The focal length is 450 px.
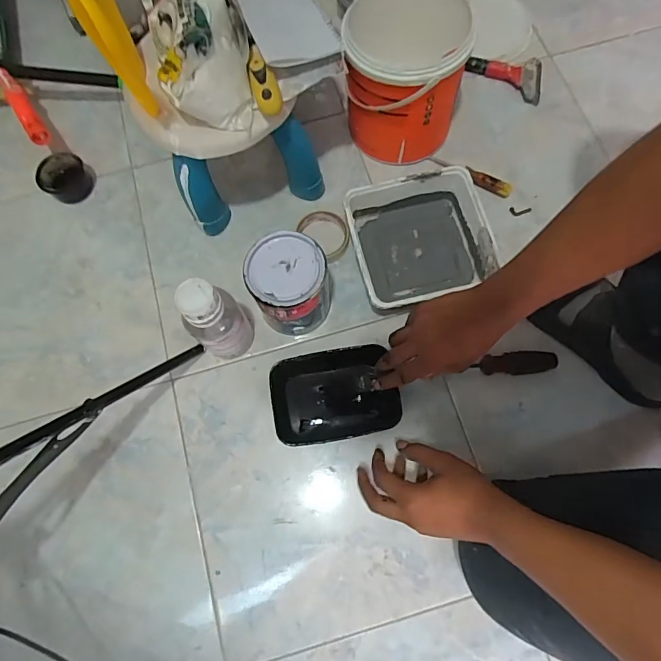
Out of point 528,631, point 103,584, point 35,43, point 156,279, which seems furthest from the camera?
point 35,43

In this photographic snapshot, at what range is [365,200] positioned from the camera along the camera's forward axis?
703 mm

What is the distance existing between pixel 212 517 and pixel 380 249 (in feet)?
1.539

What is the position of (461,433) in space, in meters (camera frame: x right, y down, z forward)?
(0.187, 0.147, 0.647)

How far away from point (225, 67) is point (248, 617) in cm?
68.0

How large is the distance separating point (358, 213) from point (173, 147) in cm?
29.5

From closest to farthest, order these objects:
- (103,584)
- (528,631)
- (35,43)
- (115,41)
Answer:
(528,631)
(115,41)
(103,584)
(35,43)

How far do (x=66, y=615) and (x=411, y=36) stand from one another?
944 mm

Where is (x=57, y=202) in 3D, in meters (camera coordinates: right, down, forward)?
(-0.472, -0.222, 0.786)

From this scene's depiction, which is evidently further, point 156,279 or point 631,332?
point 156,279

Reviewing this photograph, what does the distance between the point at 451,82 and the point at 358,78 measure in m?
0.128

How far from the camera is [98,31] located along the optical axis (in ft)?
1.698

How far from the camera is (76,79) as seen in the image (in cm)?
78.9

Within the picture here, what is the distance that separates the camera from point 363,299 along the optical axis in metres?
0.705

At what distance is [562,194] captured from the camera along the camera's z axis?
74.2 cm

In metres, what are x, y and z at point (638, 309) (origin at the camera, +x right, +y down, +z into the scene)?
(0.362, -0.025, 0.535)

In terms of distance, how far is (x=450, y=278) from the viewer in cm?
71.1

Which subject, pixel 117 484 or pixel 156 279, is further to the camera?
pixel 156 279

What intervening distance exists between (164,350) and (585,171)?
2.447 ft

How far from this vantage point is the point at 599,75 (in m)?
0.798

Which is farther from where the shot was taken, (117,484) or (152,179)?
(152,179)

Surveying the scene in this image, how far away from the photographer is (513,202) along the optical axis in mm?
742

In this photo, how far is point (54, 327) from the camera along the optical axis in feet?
2.340
